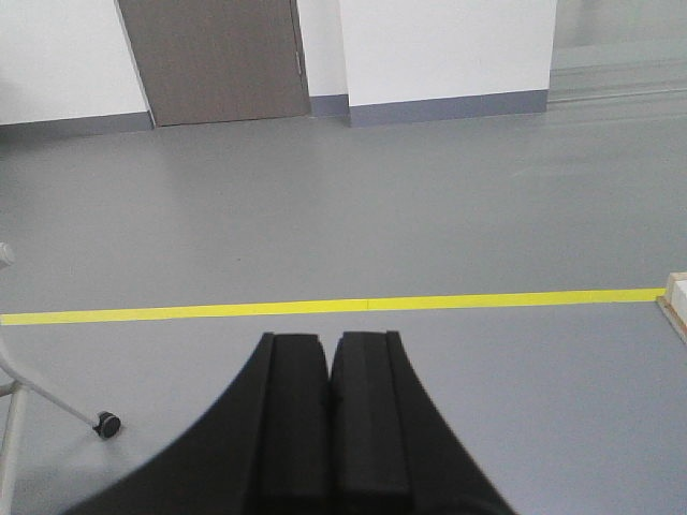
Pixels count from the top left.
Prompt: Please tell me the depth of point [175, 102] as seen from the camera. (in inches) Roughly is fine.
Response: 118 inches

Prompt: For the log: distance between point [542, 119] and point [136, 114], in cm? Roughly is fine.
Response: 217 centimetres

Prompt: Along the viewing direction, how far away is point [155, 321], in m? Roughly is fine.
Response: 1.56 metres

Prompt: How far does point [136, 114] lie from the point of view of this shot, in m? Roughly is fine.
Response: 3.05 metres

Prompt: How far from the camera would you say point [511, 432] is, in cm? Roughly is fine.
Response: 110 centimetres

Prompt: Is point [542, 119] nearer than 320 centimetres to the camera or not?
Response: yes

